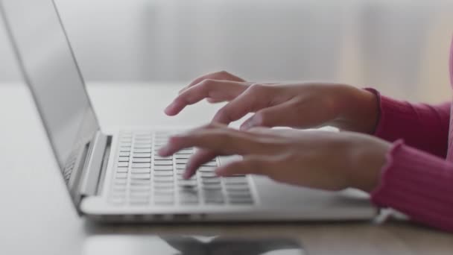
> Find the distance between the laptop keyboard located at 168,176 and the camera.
I'd say 79.8 centimeters.
